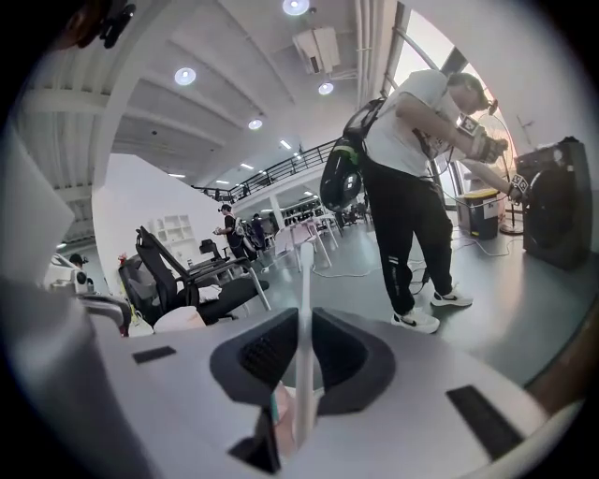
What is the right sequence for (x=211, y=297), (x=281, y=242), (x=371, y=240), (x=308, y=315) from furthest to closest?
1. (x=371, y=240)
2. (x=281, y=242)
3. (x=211, y=297)
4. (x=308, y=315)

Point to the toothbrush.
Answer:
(304, 280)

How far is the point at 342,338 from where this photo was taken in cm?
6.9

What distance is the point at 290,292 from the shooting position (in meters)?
1.666

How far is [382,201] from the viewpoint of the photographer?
0.609 metres

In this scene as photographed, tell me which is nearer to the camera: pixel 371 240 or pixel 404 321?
pixel 404 321

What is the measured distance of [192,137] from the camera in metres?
3.901

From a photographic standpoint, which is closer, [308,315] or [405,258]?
[308,315]

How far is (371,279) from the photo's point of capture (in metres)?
1.358

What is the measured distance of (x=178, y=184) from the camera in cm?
289.9

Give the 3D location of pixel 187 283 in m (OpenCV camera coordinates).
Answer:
(-0.565, 0.228, 0.549)

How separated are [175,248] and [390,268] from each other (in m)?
3.851

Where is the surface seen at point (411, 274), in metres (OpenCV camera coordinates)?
(0.556, 0.197, 0.620)

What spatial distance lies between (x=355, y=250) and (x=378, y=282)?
1213mm

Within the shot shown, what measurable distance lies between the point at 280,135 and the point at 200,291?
19.978 ft

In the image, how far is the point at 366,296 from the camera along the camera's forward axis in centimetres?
111.8

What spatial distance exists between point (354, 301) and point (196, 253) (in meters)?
3.688

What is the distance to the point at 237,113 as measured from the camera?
13.359 feet
